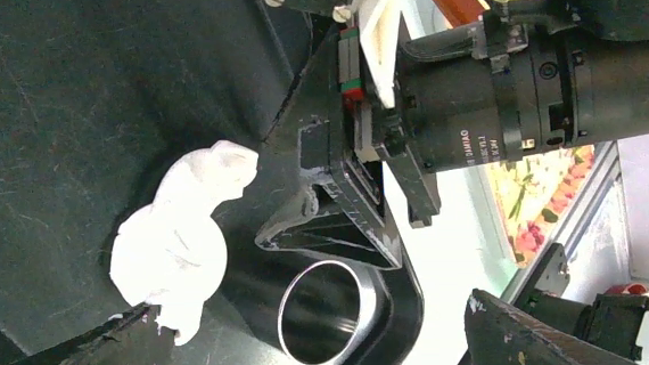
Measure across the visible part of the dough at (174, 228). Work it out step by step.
True size ≈ 5.8 cm
Edge pixels: (137, 210), (227, 254)
Size in pixels = sqrt((227 - 137)^2 + (254 - 210)^2) = 100 px
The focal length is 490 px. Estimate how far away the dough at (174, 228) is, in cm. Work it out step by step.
Distance = focal length * true size / size in pixels = 490 * 5.8 / 100 = 28.4 cm
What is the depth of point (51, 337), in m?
0.24
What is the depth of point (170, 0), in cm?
25.4
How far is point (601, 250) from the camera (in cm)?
70.8
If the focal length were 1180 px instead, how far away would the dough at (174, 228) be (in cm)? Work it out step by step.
Distance = focal length * true size / size in pixels = 1180 * 5.8 / 100 = 68.4 cm
